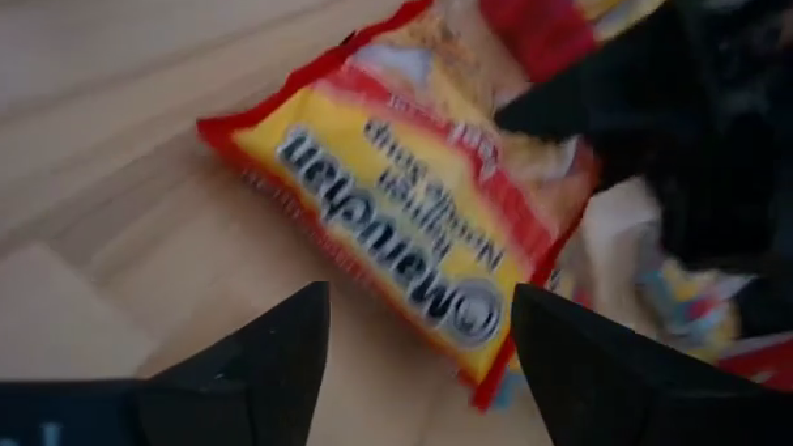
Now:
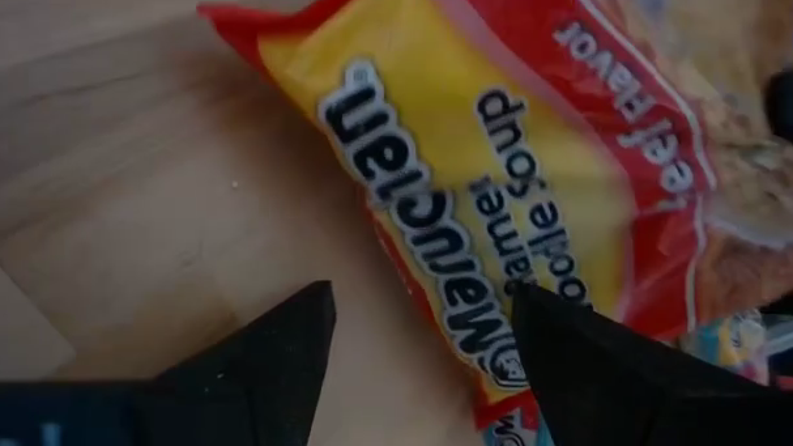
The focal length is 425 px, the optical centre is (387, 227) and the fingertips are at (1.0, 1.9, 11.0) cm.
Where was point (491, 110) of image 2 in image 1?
[371, 133]
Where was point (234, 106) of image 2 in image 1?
[217, 182]
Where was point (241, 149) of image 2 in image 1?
[227, 207]
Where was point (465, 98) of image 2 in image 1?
[355, 130]
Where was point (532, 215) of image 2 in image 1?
[426, 193]
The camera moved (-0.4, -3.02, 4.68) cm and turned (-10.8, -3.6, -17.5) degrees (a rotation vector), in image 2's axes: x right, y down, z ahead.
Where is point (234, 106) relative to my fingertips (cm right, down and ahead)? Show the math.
Match in image 1: (217, 182)
Lens distortion: small
Corrected for the turn = (217, 182) rotated by (10.8, 3.6, 17.5) degrees = (274, 54)
Shift in y = 54 − 106 = -52 px
Pixels from centre = 54 − 227 = -173 px
Depth = (focal length × move down − pixels from centre × move ahead) / shift = (425 × (-3.02) − (-173) × 4.68) / (-52) = (-1283.5 − (-809.64)) / (-52) = -473.86 / (-52) = 9.1 cm
Right of the camera = (x − centre x) × depth / focal length = (234 − 387) × 9.1 / 425 = -3.3 cm
Down from the camera = (y − centre y) × depth / focal length = (106 − 227) × 9.1 / 425 = -2.6 cm
Offset = (right, down, depth) − fingertips = (-3.3, -2.6, 9.1) − (1.0, 1.9, 11.0) = (-4.3, -4.5, -1.9) cm
If I closed now, would that point be between the fingertips? no
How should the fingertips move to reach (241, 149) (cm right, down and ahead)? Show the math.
Match in image 1: (227, 207)
Lens distortion: small
Corrected for the turn = (227, 207) rotated by (10.8, 3.6, 17.5) degrees = (277, 83)
Shift in y = 83 − 149 = -66 px
Pixels from centre = 83 − 227 = -144 px
Depth = (focal length × move down − pixels from centre × move ahead) / shift = (425 × (-3.02) − (-144) × 4.68) / (-66) = (-1283.5 − (-673.92)) / (-66) = -609.58 / (-66) = 9.2 cm
Right of the camera = (x − centre x) × depth / focal length = (241 − 387) × 9.2 / 425 = -3.2 cm
Down from the camera = (y − centre y) × depth / focal length = (149 − 227) × 9.2 / 425 = -1.7 cm
Offset = (right, down, depth) − fingertips = (-3.2, -1.7, 9.2) − (1.0, 1.9, 11.0) = (-4.2, -3.6, -1.8) cm
If I closed now, would that point be between the fingertips? no
